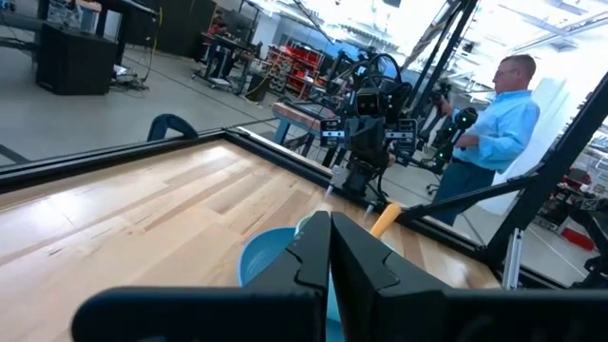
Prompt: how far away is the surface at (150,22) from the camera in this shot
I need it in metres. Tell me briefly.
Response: In this image, the depth of the surface at (150,22) is roughly 4.36 m.

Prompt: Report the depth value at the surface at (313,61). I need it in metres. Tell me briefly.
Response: The camera sees the surface at (313,61) at a depth of 4.77 m.

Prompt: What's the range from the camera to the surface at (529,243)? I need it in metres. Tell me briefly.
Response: The surface at (529,243) appears at a camera distance of 3.50 m.

